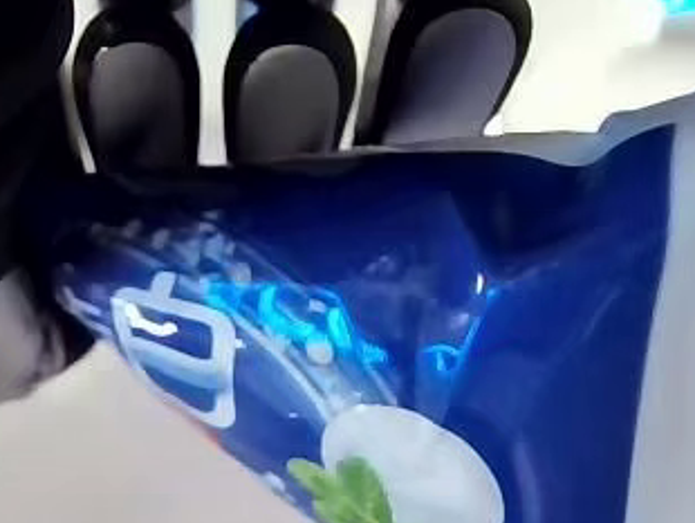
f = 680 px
In terms of distance to the camera, between the surface at [301, 52] and the surface at [536, 454] the larger belongs to the surface at [301, 52].
Measured from the camera, the surface at [519, 315] is 60 mm away.
The z-distance from the camera to the surface at [290, 450] is 72 mm.
In this photo, of the surface at [323, 436] and the surface at [319, 28], the one closer to the camera is the surface at [323, 436].
